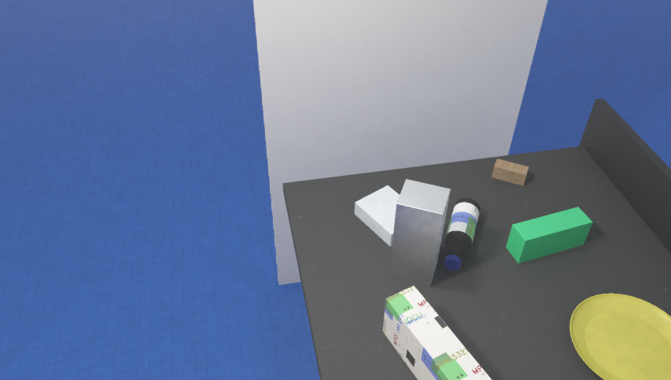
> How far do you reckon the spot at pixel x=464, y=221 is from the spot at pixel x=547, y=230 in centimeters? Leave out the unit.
16.0
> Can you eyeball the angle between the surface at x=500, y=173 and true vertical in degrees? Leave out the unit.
0
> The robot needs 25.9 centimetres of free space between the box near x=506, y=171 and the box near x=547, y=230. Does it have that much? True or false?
false
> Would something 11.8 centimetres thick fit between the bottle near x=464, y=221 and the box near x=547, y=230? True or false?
false
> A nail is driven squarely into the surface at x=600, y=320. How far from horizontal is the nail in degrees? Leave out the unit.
90
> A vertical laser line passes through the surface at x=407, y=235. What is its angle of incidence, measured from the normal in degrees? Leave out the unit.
90
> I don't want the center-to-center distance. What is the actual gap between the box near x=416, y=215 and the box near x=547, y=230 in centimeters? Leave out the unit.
14.9
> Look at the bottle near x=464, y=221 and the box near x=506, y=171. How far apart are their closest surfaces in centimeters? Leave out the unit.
14.8
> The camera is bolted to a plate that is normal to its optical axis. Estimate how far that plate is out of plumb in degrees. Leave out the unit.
42
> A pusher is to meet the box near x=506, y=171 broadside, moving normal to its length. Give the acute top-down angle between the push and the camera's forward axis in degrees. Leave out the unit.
23
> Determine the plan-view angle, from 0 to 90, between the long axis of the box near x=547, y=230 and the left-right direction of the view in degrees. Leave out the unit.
19
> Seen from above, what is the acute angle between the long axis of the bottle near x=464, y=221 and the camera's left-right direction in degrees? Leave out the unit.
71
